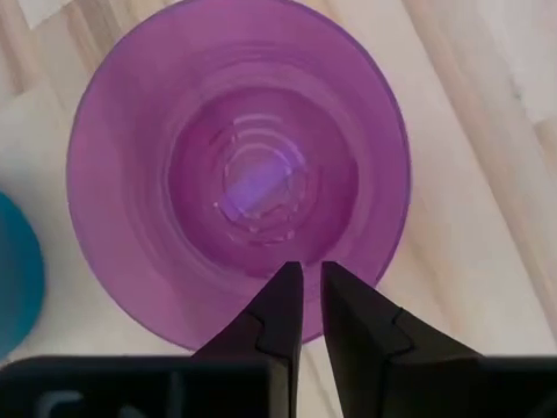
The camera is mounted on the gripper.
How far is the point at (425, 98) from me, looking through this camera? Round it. 15 cm
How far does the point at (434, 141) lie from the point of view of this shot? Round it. 15 cm
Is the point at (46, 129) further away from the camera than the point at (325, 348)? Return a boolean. true
